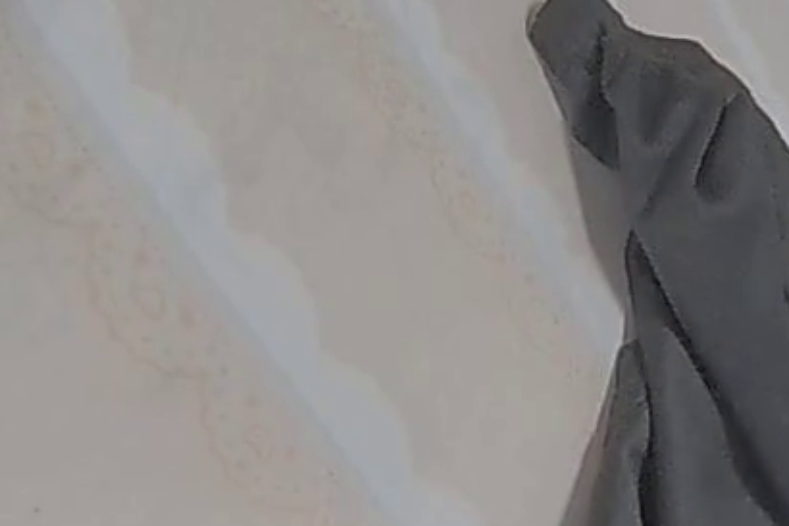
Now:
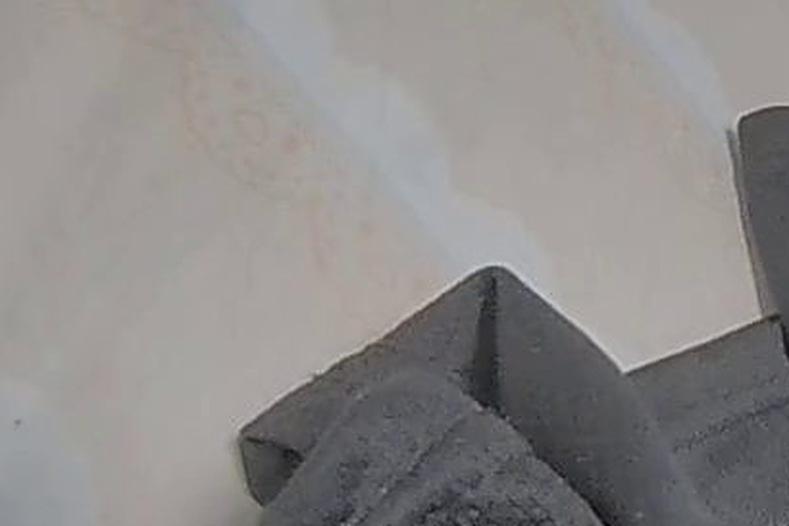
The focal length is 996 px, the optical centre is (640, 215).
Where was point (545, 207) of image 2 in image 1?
[314, 245]
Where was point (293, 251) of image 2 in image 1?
[67, 277]
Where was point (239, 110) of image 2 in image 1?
[29, 133]
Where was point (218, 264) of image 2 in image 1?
out of view
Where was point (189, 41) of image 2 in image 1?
out of view
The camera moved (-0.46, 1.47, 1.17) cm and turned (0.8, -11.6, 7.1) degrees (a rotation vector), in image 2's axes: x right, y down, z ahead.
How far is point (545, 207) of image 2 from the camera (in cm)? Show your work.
Same point in image 1: (314, 245)
Lens distortion: too large to triangulate
Estimated depth ≈ 17.3 cm
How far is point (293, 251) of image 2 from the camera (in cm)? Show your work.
Same point in image 1: (67, 277)
Lens distortion: too large to triangulate
Estimated depth ≈ 13.7 cm
